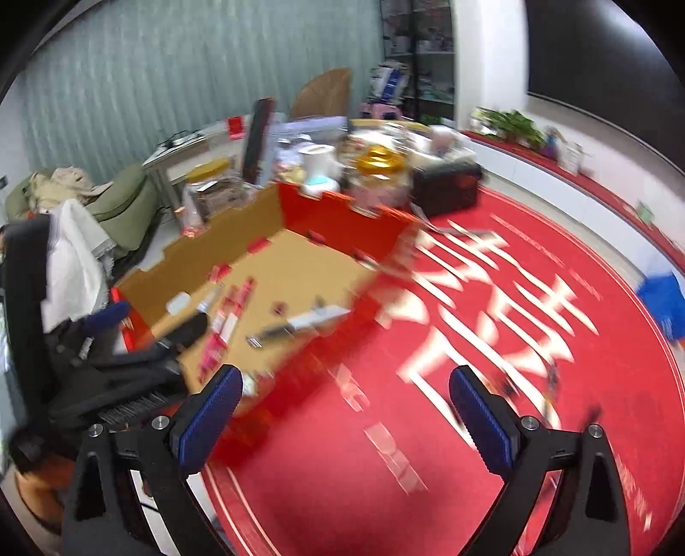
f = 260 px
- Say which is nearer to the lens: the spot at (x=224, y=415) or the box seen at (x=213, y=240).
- The spot at (x=224, y=415).
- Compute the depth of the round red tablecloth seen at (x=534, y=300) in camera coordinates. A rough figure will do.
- 28 centimetres.
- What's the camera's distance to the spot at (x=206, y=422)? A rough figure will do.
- 7 centimetres.
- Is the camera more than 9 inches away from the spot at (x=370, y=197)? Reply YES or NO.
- YES.
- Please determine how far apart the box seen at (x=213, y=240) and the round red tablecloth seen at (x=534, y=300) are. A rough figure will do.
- 44 centimetres.
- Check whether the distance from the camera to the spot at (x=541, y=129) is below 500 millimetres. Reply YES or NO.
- NO.
